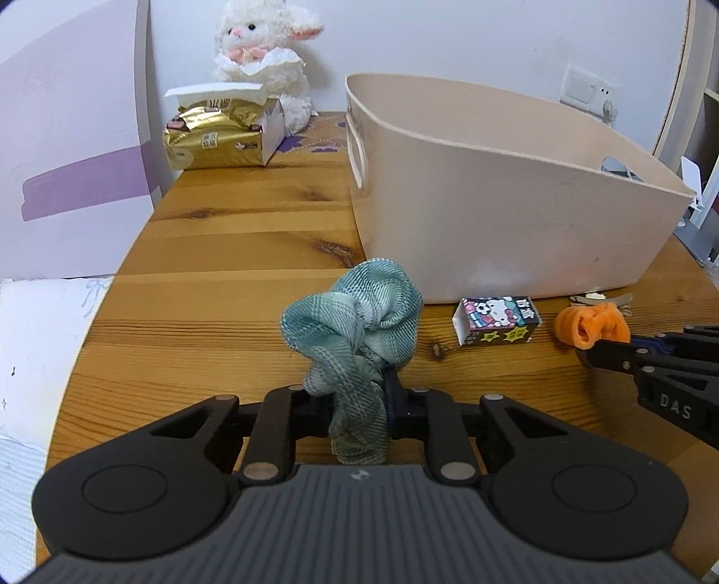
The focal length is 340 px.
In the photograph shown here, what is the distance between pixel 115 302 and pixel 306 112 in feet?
1.244

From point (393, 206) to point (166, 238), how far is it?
0.728ft

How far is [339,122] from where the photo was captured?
49.6cm

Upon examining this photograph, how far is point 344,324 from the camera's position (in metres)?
0.115

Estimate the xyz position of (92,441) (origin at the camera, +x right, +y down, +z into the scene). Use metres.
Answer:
(-0.161, 0.089, 0.138)

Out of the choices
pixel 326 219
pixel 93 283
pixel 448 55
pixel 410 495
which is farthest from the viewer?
pixel 93 283

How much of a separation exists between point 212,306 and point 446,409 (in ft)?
0.600

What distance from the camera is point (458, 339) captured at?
209mm

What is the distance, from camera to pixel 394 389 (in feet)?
0.377

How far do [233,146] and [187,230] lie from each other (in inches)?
5.16

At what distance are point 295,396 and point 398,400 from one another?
0.033 metres

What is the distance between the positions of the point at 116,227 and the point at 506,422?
0.683 metres

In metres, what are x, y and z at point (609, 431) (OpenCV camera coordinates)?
(0.161, 0.089, 0.160)

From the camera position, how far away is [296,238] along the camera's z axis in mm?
274

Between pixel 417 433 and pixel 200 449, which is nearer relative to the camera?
pixel 200 449

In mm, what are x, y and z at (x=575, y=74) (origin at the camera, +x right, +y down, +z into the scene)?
(445, -454, 478)

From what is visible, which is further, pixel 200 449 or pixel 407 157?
pixel 407 157

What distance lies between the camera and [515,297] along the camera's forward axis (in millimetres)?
204

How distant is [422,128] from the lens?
1.005 ft

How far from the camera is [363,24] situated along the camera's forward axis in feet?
1.400

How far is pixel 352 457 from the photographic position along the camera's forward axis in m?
0.113

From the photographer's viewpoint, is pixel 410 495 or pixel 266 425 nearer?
pixel 410 495

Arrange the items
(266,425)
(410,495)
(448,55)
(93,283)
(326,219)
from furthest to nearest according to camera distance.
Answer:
(93,283) > (448,55) > (326,219) > (266,425) > (410,495)
